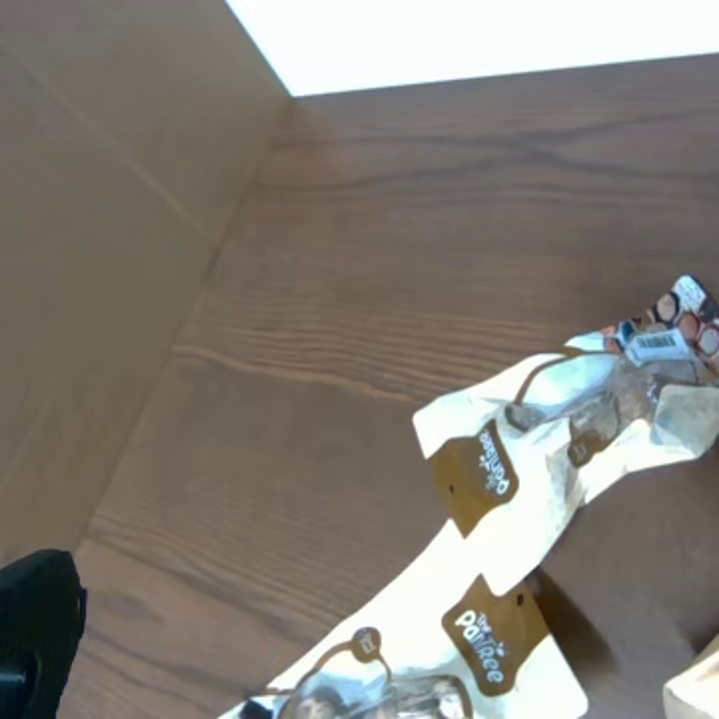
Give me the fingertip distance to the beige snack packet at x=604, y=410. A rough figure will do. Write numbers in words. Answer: Three hundred forty-eight millimetres
